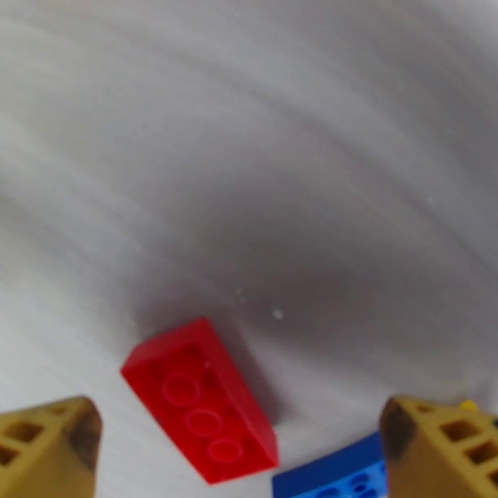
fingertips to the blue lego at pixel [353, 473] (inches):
2.8
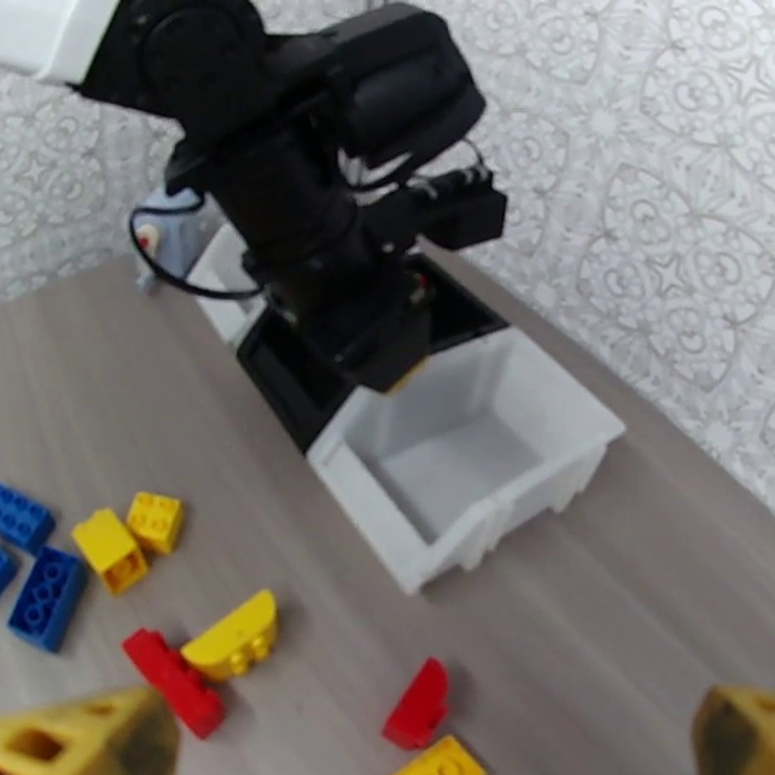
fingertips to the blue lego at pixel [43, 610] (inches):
12.7
